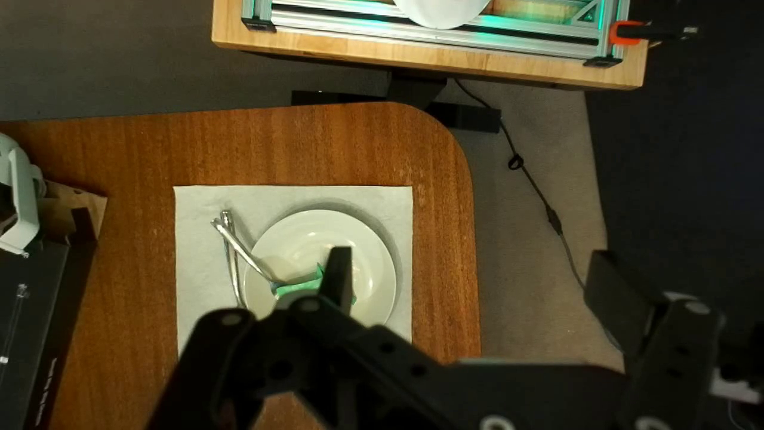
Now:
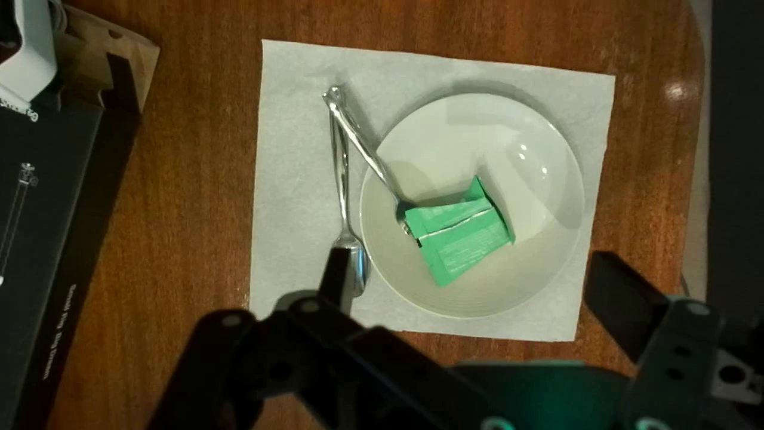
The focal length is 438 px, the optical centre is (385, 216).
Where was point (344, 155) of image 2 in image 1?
[234, 255]
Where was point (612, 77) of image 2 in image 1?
[409, 187]
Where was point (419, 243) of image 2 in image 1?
hidden
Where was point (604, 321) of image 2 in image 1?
on the gripper
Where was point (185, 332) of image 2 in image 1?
[135, 385]
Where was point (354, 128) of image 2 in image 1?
[235, 237]
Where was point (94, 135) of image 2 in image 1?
[63, 262]
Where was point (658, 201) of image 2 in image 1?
[454, 265]
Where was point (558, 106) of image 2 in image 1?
[375, 209]
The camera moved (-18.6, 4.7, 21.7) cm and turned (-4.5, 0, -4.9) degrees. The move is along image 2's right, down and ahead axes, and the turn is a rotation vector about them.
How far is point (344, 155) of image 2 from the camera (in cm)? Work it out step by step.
Match in image 1: (234, 255)
Lens distortion: small
With the camera's turn undone = (234, 255) rotated by (4.5, 0, 4.9) degrees = (233, 208)
Parallax in x = 233 − 344 = -111 px
Pixels from centre = 233 − 385 = -152 px
Depth = (focal length × move right − pixels from centre × move ahead) ÷ parallax = (438 × (-18.6) − (-152) × 21.7) ÷ (-111) = (-8146.8 − (-3298.4)) ÷ (-111) = -4848.4 ÷ (-111) = 43.7 cm
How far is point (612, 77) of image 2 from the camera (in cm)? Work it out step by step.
Match in image 1: (409, 187)
Lens distortion: small
With the camera's turn undone = (409, 187) rotated by (4.5, 0, 4.9) degrees = (413, 154)
Parallax in x = 413 − 612 = -199 px
Pixels from centre = 413 − 385 = 28 px
Depth = (focal length × move right − pixels from centre × move ahead) ÷ parallax = (438 × (-18.6) − 28 × 21.7) ÷ (-199) = (-8146.8 − 607.6) ÷ (-199) = -8754.4 ÷ (-199) = 44.0 cm
